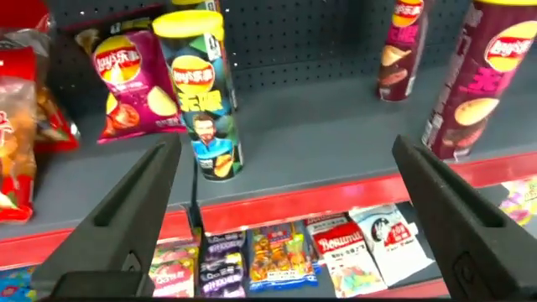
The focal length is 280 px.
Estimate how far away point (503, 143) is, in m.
0.401
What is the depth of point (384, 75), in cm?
50.4
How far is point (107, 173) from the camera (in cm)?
42.8
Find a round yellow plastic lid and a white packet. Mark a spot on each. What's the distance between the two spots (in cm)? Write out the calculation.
Round yellow plastic lid: at (187, 23), depth ≈ 27.0 cm
White packet: at (392, 242), depth ≈ 71.5 cm
Gap across the image ≈ 53.2 cm
Depth gap = 71.5 − 27.0 = 44.5 cm
Total distance = √(gap across the image² + depth gap²) = √(53.2² + 44.5²) = 69.4 cm
